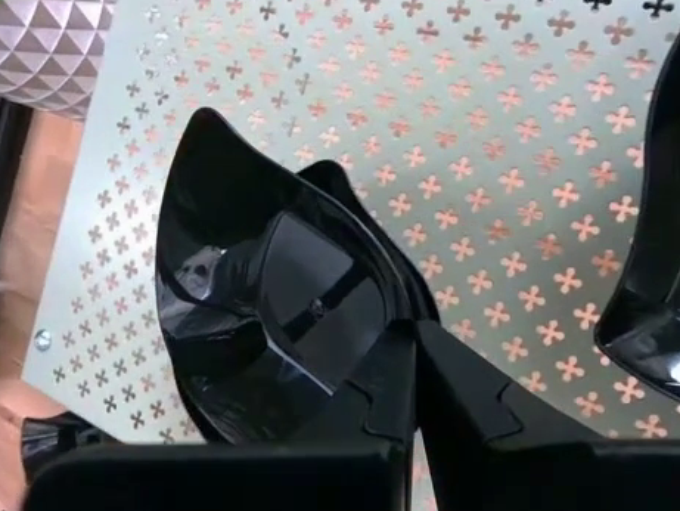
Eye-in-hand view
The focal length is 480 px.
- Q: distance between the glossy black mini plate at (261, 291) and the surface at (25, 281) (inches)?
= 15.3
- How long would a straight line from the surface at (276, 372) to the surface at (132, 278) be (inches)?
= 3.8
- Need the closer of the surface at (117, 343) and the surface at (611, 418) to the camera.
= surface at (611, 418)
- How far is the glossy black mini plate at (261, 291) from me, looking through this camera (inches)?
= 5.4
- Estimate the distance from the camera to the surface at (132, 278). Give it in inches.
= 7.9
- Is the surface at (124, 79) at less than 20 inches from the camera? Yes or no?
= yes
